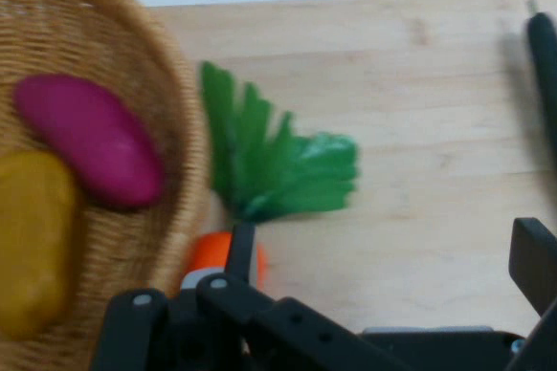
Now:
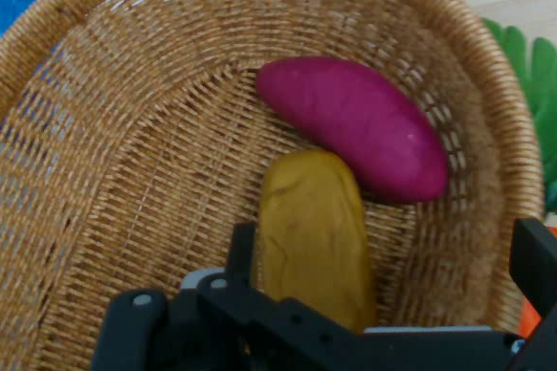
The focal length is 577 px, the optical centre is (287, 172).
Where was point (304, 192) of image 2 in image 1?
[15, 186]
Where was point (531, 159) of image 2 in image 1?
[198, 165]
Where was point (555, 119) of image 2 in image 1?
[256, 147]
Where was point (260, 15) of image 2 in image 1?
[29, 37]
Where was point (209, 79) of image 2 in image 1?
out of view
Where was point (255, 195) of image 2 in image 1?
out of view
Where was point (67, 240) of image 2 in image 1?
out of view
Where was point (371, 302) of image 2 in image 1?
[58, 286]
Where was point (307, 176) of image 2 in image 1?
[21, 172]
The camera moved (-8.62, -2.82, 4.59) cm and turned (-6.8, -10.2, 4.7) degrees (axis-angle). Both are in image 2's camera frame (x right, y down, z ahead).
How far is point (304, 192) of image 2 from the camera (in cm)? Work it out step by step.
In image 1: (15, 186)
Lens distortion: small
Corrected for the turn = (15, 186) rotated by (6.8, 10.2, -4.7) degrees = (131, 135)
Disparity in x = 131 − 304 = -173 px
Pixels from centre = 131 − 287 = -156 px
Depth = (focal length × move right − pixels from centre × move ahead) / disparity = (577 × (-8.62) − (-156) × 4.59) / (-173) = (-4973.74 − (-716.04)) / (-173) = -4257.7 / (-173) = 24.6 cm
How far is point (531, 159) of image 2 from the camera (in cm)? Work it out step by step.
In image 1: (198, 165)
Lens distortion: small
Corrected for the turn = (198, 165) rotated by (6.8, 10.2, -4.7) degrees = (298, 100)
Disparity in x = 298 − 531 = -233 px
Pixels from centre = 298 − 287 = 11 px
Depth = (focal length × move right − pixels from centre × move ahead) / disparity = (577 × (-8.62) − 11 × 4.59) / (-233) = (-4973.74 − 50.49) / (-233) = -5024.23 / (-233) = 21.6 cm
